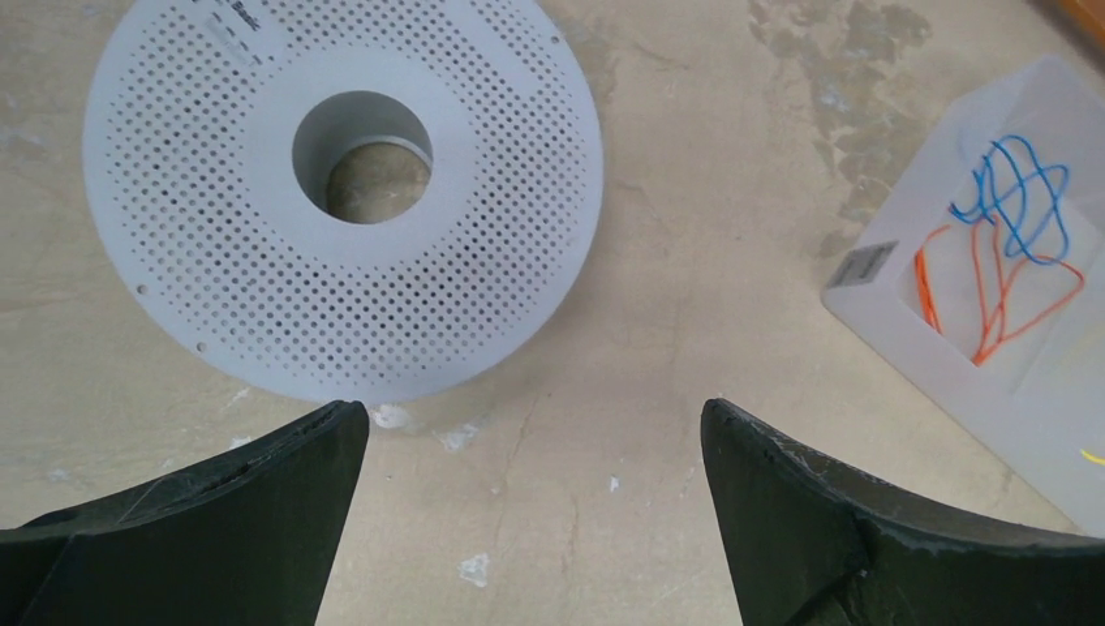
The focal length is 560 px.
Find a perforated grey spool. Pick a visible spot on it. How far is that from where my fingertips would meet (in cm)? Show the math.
Where the fingertips would meet: at (531, 413), depth ≈ 14.8 cm
Perforated grey spool: at (482, 196), depth ≈ 23.1 cm
Ahead = object depth - fingertip depth = 23.1 - 14.8 = 8.3 cm
Right of the fingertips ≈ -2.4 cm
Down from the fingertips ≈ -7.5 cm
Straight-line distance = √(ahead² + right² + down²) = √(8.3² + (-2.4)² + (-7.5)²) = 11.4 cm
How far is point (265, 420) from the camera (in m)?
0.273
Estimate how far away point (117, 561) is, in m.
0.065
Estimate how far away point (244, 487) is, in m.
0.090
